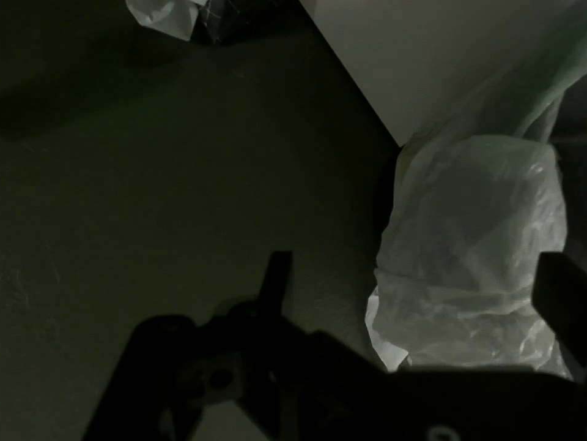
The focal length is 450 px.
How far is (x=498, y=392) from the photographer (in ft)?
0.282

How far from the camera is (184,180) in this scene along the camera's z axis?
520 millimetres

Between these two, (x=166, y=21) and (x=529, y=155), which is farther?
(x=166, y=21)

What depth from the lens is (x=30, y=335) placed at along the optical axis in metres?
0.463

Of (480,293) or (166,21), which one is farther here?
(166,21)

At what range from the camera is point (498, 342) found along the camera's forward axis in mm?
172

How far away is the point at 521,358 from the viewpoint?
0.175m

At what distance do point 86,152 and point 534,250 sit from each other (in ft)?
1.497

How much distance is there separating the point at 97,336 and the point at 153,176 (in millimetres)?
178

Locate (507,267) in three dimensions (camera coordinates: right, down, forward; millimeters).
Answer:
(80, 18, 162)

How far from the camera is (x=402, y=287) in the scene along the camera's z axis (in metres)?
0.208

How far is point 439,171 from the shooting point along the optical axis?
0.194m

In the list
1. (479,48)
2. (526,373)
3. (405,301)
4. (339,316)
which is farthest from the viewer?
(339,316)

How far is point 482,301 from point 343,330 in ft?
1.359

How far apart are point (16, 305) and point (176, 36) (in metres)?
0.320

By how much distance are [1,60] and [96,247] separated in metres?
0.208

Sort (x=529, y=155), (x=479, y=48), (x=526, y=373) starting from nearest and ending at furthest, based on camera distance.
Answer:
1. (x=526, y=373)
2. (x=529, y=155)
3. (x=479, y=48)

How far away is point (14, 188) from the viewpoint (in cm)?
46.8

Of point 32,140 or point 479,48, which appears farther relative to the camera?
point 32,140

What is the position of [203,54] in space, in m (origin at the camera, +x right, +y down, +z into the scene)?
(-0.105, -0.196, 0.540)

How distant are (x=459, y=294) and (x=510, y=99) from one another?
0.285ft

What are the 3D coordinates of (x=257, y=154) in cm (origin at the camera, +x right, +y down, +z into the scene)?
(-4.3, -8.0, 55.0)

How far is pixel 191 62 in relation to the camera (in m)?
0.535
